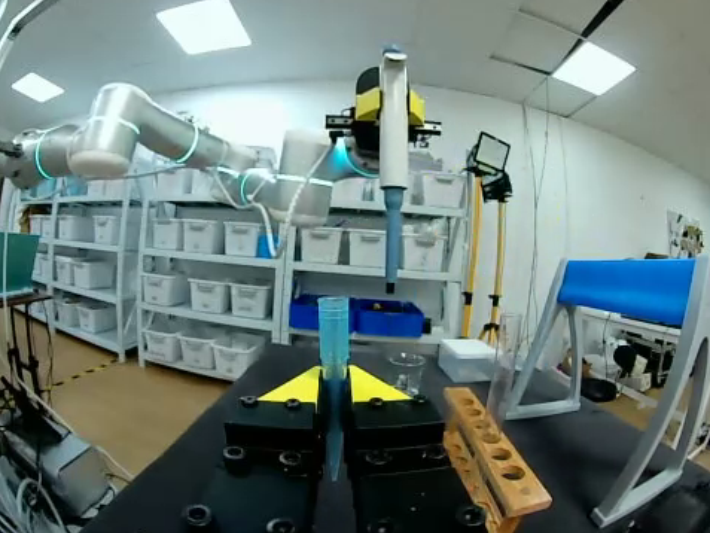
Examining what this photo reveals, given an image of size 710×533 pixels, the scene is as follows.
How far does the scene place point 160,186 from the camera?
79.80 inches

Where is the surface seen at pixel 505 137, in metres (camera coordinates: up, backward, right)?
(1.165, -2.484, 1.401)

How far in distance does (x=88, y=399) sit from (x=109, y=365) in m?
0.626

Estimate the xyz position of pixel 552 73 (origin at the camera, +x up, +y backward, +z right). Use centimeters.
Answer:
(156.3, -185.0, 167.5)

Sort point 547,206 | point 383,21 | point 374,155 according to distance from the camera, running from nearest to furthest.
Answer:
1. point 374,155
2. point 383,21
3. point 547,206

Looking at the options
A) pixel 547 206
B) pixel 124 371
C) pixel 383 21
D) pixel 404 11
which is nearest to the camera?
pixel 404 11

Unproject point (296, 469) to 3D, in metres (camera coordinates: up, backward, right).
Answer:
(-0.051, -0.066, -0.014)

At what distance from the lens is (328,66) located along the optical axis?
229.7cm

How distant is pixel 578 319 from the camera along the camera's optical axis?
1.391 feet

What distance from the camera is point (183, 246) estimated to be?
83.20 inches

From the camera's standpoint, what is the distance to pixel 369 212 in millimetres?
2194

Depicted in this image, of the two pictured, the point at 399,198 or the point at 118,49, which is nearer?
the point at 399,198

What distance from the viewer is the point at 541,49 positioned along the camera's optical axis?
1.634 m

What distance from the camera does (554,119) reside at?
2.484m

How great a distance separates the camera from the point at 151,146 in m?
0.549

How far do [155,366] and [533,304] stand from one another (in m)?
3.261

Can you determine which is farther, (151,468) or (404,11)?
(404,11)

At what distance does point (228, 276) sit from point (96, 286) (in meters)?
1.336

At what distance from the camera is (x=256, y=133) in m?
2.513

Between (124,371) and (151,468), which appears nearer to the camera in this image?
(151,468)

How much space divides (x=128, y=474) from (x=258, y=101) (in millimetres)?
2938

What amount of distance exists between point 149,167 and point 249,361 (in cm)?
179.0

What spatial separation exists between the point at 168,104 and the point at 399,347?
3.223 m
